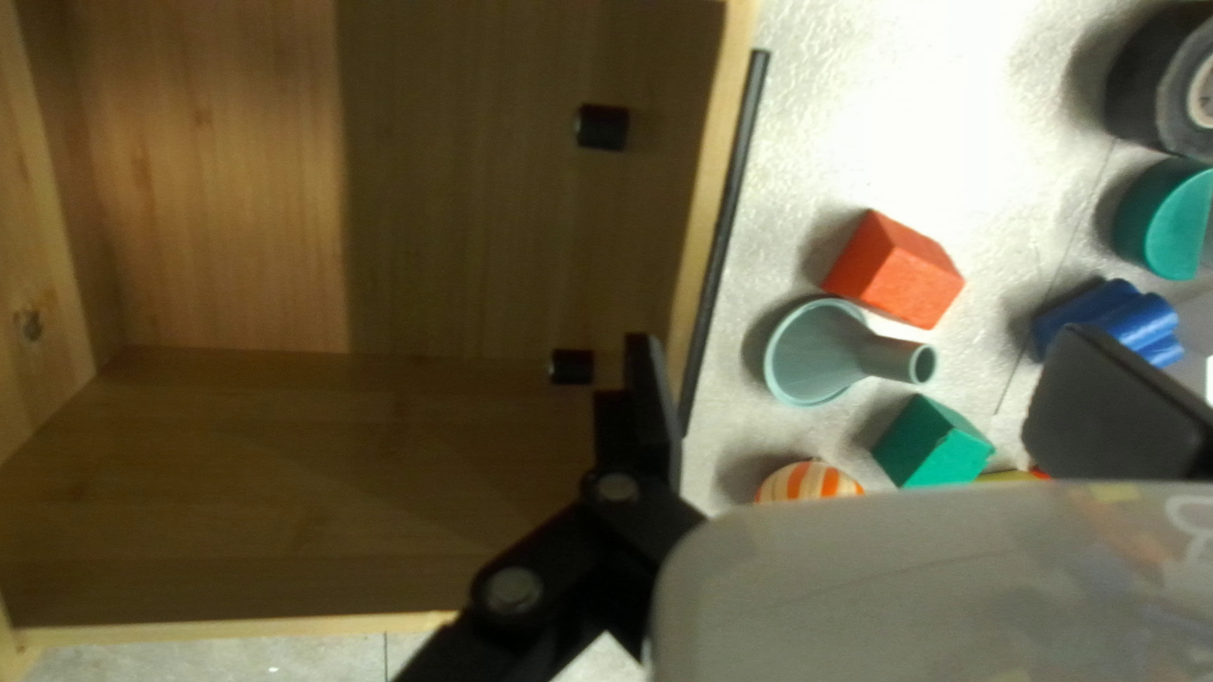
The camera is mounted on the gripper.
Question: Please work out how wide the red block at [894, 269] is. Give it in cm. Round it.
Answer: 5 cm.

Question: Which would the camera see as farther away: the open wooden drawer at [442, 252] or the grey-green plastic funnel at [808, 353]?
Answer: The grey-green plastic funnel.

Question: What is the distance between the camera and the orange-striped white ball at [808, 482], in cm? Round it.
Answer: 31 cm.

